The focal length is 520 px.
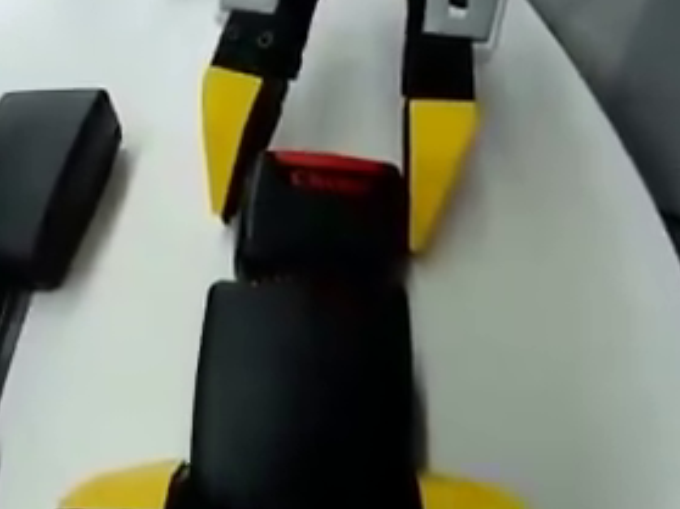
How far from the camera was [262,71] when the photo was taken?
158 millimetres

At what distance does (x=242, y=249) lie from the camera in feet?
0.47

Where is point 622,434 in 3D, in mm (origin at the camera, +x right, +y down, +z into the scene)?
(89, 56, 137)

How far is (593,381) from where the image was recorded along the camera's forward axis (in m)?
0.15

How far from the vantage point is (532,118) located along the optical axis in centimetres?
22.3

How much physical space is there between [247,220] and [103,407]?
2.67 inches

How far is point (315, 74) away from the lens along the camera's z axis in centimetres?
22.7

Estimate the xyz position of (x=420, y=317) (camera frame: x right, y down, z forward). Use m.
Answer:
(0.025, 0.019, 0.157)

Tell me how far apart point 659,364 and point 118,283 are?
0.18 metres

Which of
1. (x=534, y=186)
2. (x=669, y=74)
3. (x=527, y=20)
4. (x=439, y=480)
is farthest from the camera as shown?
(x=527, y=20)

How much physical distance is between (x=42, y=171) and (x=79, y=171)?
0.042 ft

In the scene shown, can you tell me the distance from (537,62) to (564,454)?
209mm

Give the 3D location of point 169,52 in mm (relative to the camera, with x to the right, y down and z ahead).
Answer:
(-84, -100, 232)

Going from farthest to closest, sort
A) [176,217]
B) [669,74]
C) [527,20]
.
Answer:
[527,20] → [669,74] → [176,217]

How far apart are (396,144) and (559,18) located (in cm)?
21.0

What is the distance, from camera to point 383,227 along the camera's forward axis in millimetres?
148

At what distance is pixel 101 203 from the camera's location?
0.562ft

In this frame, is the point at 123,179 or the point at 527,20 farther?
the point at 527,20

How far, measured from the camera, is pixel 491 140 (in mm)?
210

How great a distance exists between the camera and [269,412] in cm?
10.2

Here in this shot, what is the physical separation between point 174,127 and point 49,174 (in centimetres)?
6.6

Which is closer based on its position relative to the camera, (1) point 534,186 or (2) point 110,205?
(2) point 110,205

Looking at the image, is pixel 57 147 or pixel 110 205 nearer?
pixel 57 147
